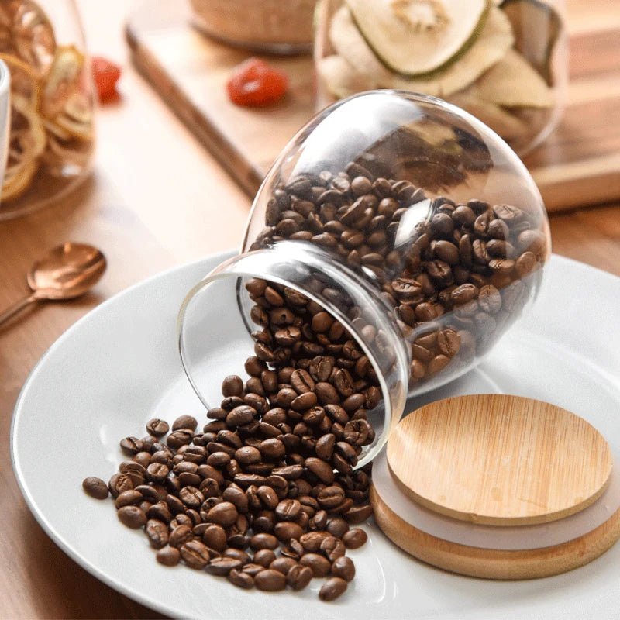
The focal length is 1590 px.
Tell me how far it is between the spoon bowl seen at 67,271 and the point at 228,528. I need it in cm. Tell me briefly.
I get 21 cm.
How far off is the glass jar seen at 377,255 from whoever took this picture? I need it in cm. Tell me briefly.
I'd say 60 cm.
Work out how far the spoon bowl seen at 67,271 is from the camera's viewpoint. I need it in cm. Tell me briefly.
74 cm.
